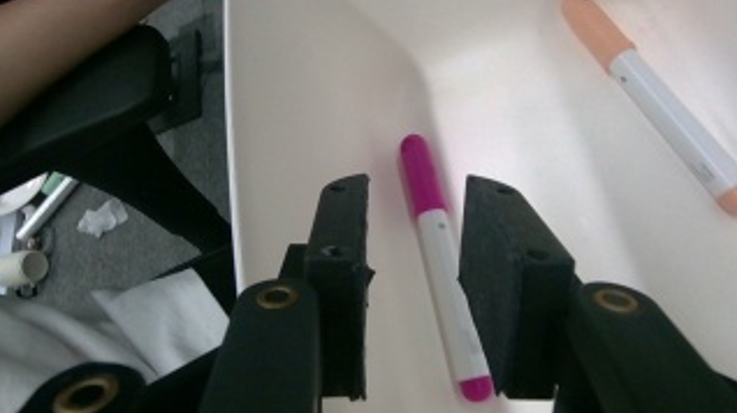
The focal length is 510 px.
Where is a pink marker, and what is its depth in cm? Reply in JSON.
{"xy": [439, 258], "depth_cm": 24.3}
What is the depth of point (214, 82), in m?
1.358
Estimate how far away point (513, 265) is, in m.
0.074
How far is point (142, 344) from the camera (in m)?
0.393
